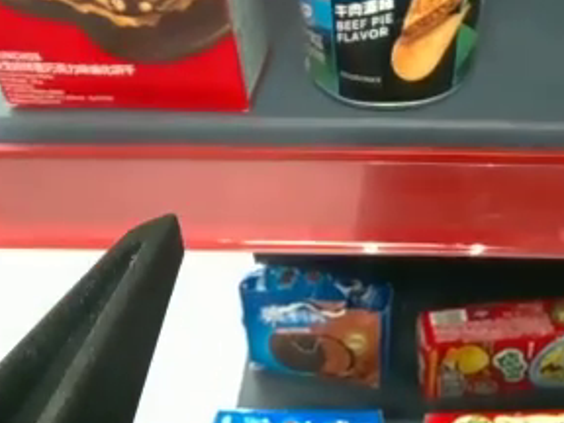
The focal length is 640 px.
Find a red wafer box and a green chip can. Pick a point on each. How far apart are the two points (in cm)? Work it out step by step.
Red wafer box: pixel (94, 8), depth ≈ 20.5 cm
Green chip can: pixel (386, 8), depth ≈ 20.5 cm
Difference across the image ≈ 9.4 cm
Depth difference = 20.5 - 20.5 = 0.0 cm
Distance = √(difference across the image² + depth difference²) = √(9.4² + 0.0²) = 9.4 cm
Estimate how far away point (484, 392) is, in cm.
57.8
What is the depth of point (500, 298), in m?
0.575
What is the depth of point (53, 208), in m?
0.234
